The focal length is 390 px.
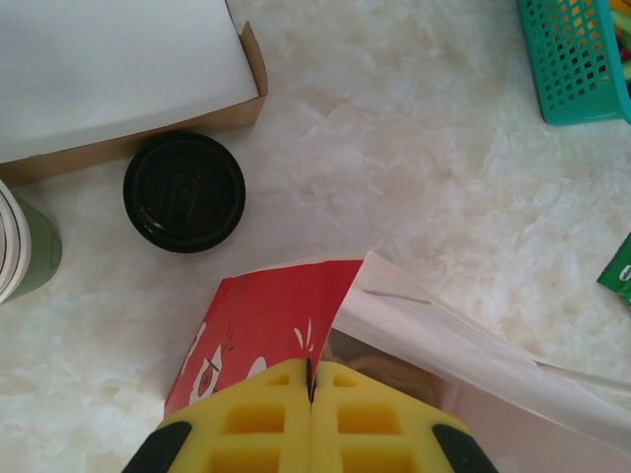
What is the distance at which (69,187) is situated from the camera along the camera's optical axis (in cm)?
29.9

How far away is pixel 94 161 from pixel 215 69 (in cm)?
11.6

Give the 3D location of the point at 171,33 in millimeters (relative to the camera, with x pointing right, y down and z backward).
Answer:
(-105, -156, -292)

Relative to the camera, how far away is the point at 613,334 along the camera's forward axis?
45.1 centimetres

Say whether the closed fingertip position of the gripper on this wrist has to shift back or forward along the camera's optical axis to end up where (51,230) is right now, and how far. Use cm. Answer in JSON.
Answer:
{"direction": "forward", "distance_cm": 16.8}

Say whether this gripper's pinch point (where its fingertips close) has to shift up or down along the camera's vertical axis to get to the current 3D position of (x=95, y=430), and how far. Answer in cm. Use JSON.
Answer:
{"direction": "down", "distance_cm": 11.1}

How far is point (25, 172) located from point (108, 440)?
20.8cm

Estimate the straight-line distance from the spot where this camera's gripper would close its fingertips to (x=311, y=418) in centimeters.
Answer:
2.8

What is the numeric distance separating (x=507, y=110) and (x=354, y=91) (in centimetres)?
18.5

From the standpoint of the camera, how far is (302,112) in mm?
359

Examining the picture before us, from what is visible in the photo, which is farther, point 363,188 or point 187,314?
point 363,188

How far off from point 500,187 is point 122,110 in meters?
0.372

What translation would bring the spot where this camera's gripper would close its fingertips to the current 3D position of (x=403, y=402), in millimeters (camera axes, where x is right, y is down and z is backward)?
(17, -4, 22)

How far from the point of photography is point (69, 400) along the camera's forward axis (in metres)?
0.290

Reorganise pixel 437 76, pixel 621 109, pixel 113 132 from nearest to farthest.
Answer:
pixel 113 132 < pixel 621 109 < pixel 437 76

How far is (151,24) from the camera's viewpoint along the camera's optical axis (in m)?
0.288

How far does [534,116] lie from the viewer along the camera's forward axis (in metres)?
0.440

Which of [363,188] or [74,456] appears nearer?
[74,456]

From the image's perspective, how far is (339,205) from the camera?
36.4 cm

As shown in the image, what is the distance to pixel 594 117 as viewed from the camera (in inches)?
15.14

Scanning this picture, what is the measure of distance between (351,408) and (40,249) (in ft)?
0.747

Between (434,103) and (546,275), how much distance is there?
227mm

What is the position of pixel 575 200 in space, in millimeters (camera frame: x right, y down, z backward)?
(311, -46, -449)

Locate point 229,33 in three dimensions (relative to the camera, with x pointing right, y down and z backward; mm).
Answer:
(-63, -162, -304)

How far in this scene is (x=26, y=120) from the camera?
262mm

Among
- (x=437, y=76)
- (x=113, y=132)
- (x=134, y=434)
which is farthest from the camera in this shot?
(x=437, y=76)

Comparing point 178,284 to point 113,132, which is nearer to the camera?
point 113,132
